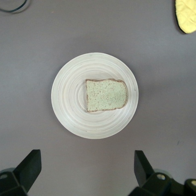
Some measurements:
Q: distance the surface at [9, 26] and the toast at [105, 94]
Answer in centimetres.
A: About 39.9 centimetres
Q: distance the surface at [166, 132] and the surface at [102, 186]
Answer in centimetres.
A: About 34.6 centimetres
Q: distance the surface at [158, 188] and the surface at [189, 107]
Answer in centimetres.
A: About 62.6 centimetres
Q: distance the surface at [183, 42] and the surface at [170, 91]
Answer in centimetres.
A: About 18.3 centimetres
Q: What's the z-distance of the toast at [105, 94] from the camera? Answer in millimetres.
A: About 562 millimetres
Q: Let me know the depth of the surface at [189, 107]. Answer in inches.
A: About 24.5 inches
